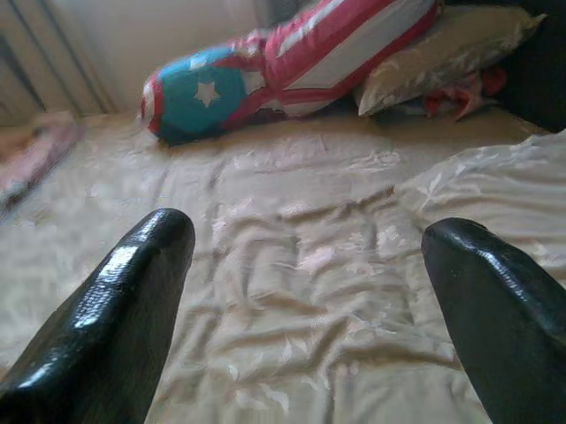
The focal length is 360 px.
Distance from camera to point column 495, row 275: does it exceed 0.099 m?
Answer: no
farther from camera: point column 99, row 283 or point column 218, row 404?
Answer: point column 218, row 404
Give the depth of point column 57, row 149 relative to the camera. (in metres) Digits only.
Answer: 1.034
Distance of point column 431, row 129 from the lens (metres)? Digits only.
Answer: 0.865
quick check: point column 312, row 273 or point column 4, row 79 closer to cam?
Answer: point column 312, row 273
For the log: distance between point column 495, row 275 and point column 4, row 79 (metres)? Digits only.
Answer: 1.625
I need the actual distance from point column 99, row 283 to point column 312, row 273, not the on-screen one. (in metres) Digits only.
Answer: 0.498
